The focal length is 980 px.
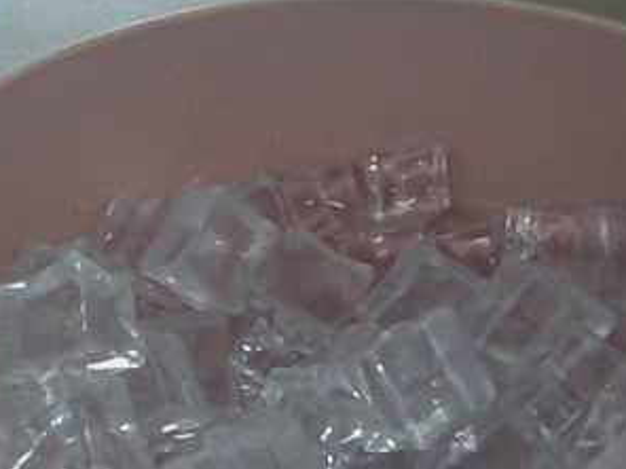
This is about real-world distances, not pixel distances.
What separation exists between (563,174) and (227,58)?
0.288 feet

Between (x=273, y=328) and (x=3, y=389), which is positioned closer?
(x=3, y=389)

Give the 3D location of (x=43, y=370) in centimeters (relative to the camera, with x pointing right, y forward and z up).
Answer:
(-5.6, 19.9, -2.8)

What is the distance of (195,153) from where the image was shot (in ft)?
0.83

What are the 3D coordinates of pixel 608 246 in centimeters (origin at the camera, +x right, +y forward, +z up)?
(6.6, 23.2, -0.3)

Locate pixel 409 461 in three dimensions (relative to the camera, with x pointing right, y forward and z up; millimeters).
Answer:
(17, 177, -41)

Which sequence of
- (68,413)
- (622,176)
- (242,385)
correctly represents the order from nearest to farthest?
(68,413) < (242,385) < (622,176)

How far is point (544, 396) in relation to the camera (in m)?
0.18

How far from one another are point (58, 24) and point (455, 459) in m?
0.33

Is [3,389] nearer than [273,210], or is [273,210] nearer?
[3,389]

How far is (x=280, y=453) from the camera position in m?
0.17

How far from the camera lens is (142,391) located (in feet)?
0.66

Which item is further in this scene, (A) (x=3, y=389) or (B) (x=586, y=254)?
(B) (x=586, y=254)

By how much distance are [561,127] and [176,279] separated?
101mm

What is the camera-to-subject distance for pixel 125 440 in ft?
0.62

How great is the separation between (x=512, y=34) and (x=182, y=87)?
0.08 metres

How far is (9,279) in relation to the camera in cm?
21.6

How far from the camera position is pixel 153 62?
0.24 m

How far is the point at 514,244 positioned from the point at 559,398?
0.07 metres

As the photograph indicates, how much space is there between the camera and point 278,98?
0.836 feet

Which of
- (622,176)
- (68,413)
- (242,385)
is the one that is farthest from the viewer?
(622,176)

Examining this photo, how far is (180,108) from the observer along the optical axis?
24.8cm
